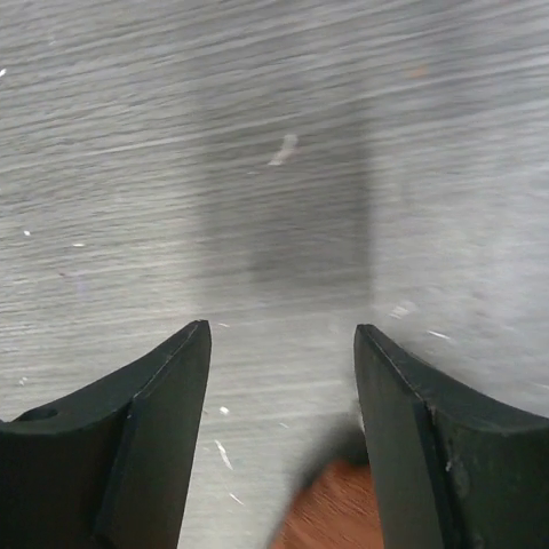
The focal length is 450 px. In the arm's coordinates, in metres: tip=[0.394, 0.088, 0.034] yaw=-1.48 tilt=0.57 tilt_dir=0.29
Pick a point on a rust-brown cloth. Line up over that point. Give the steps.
Rust-brown cloth: pixel (333, 515)
Where the gripper would land: (290, 306)
Gap right in the image ≈ 0.019 m
Gap up in the image ≈ -0.078 m
Image right, in the arm's axes = (cos(yaw), sin(yaw)) = (cos(-1.48), sin(-1.48)) = (0.091, -0.996)
Image up, in the arm's axes = (-sin(yaw), cos(yaw)) = (0.996, 0.091)
Move = gap right · image right + gap up · image up = 0.019 · (0.091, -0.996) + (-0.078) · (0.996, 0.091) = (-0.076, -0.026) m
Target = tip + move = (0.394, 0.088) + (-0.076, -0.026) = (0.318, 0.062) m
Distance to move = √((-0.076)² + (-0.026)²) = 0.080 m
Lined up before moving (within 0.02 m)? 0.080 ≥ 0.02, so no
